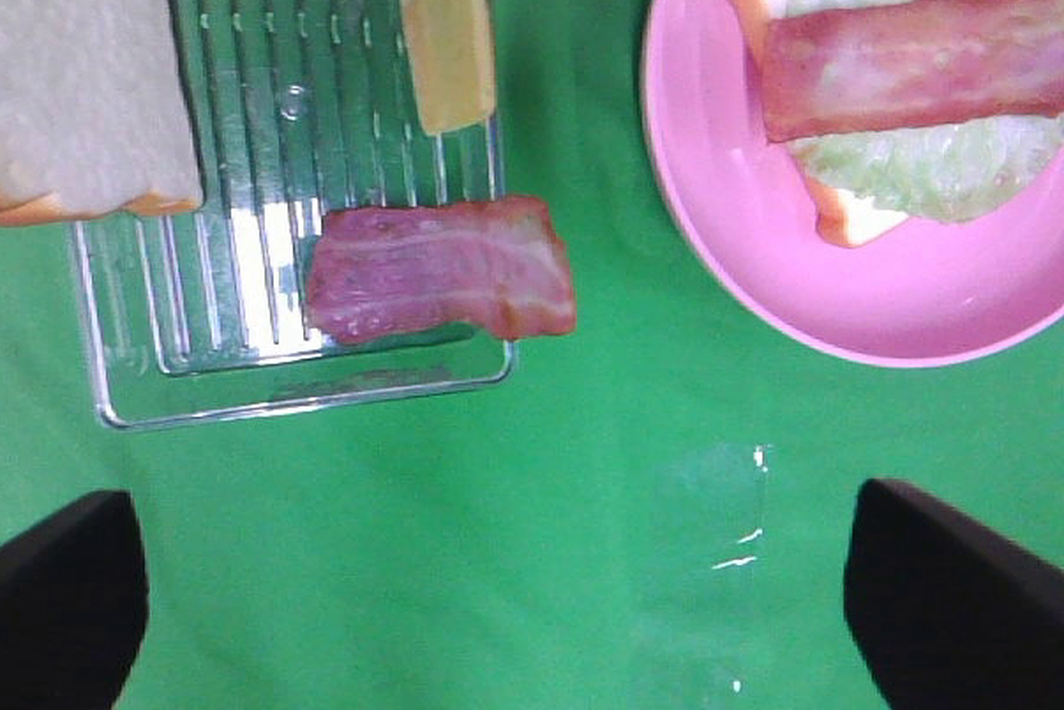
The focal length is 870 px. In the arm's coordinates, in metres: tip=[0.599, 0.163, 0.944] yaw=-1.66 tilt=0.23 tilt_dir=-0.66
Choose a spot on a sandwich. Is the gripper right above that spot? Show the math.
Sandwich: at (948, 170)
Going straight down, the gripper lands at: (418, 311)
Offset right in the image ≈ 0.189 m
Offset up in the image ≈ 0.054 m
Image right, in the arm's axes = (cos(yaw), sin(yaw)) = (cos(-1.66), sin(-1.66)) = (-0.089, -0.996)
Image up, in the arm's axes = (-sin(yaw), cos(yaw)) = (0.996, -0.089)
Move = offset right · image right + offset up · image up = 0.189 · (-0.089, -0.996) + 0.054 · (0.996, -0.089) = (0.037, -0.193) m
Goal = tip + move = (0.599, 0.163) + (0.037, -0.193) = (0.636, -0.030) m
Length of the move = √(0.037² + (-0.193)²) = 0.197 m
Lined up (within 0.02 m)? 0.197 ≥ 0.02, so no
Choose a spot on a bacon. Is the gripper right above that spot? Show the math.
Bacon: at (929, 60)
Going straight down, the gripper lands at: (418, 311)
Offset right in the image ≈ 0.176 m
Offset up in the image ≈ 0.091 m
Image right, in the arm's axes = (cos(yaw), sin(yaw)) = (cos(-1.66), sin(-1.66)) = (-0.089, -0.996)
Image up, in the arm's axes = (-sin(yaw), cos(yaw)) = (0.996, -0.089)
Move = offset right · image right + offset up · image up = 0.176 · (-0.089, -0.996) + 0.091 · (0.996, -0.089) = (0.075, -0.183) m
Goal = tip + move = (0.599, 0.163) + (0.075, -0.183) = (0.674, -0.020) m
Length of the move = √(0.075² + (-0.183)²) = 0.198 m
Lined up (within 0.02 m)? 0.198 ≥ 0.02, so no
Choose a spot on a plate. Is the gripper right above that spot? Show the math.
Plate: at (936, 294)
Going straight down, the gripper lands at: (418, 311)
Offset right in the image ≈ 0.203 m
Offset up in the image ≈ 0.006 m
Image right, in the arm's axes = (cos(yaw), sin(yaw)) = (cos(-1.66), sin(-1.66)) = (-0.089, -0.996)
Image up, in the arm's axes = (-sin(yaw), cos(yaw)) = (0.996, -0.089)
Move = offset right · image right + offset up · image up = 0.203 · (-0.089, -0.996) + 0.006 · (0.996, -0.089) = (-0.012, -0.203) m
Goal = tip + move = (0.599, 0.163) + (-0.012, -0.203) = (0.587, -0.040) m
Length of the move = √((-0.012)² + (-0.203)²) = 0.203 m
Lined up (within 0.02 m)? 0.203 ≥ 0.02, so no
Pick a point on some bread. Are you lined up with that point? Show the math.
Bread: at (62, 117)
Going straight down, the gripper lands at: (418, 311)
Offset right in the image ≈ -0.094 m
Offset up in the image ≈ 0.061 m
Image right, in the arm's axes = (cos(yaw), sin(yaw)) = (cos(-1.66), sin(-1.66)) = (-0.089, -0.996)
Image up, in the arm's axes = (-sin(yaw), cos(yaw)) = (0.996, -0.089)
Move = offset right · image right + offset up · image up = -0.094 · (-0.089, -0.996) + 0.061 · (0.996, -0.089) = (0.069, 0.088) m
Goal = tip + move = (0.599, 0.163) + (0.069, 0.088) = (0.668, 0.251) m
Length of the move = √(0.069² + 0.088²) = 0.112 m
Lined up (within 0.02 m)? 0.112 ≥ 0.02, so no
